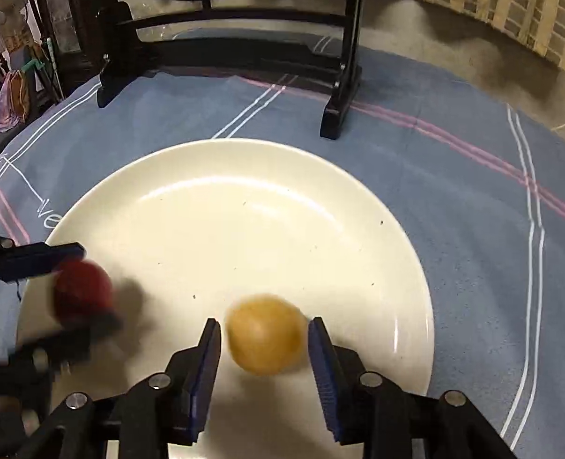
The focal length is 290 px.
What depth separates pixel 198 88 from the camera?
32.3 cm

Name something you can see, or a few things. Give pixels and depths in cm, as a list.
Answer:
- yellow fruit (265, 334): 12.0 cm

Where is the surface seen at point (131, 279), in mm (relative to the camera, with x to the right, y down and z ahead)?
(-101, 32, 172)

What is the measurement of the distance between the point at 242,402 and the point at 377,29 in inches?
37.98

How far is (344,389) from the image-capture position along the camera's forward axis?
72 mm

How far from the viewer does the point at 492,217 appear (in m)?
0.193

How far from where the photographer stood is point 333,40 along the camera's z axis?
402 millimetres

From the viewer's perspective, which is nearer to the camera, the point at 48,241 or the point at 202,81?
the point at 48,241

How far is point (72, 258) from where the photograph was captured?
0.430 feet

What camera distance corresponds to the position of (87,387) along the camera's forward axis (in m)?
0.128

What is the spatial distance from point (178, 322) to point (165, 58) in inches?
14.48

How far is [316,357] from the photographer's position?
0.323 feet

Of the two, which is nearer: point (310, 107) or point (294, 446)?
point (294, 446)

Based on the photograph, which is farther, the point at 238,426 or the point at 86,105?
the point at 86,105

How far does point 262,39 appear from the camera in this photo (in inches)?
11.18

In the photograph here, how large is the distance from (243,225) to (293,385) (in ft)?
0.349

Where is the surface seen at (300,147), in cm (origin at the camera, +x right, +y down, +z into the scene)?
(1.7, -7.6, 25.9)

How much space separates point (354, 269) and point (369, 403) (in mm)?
104
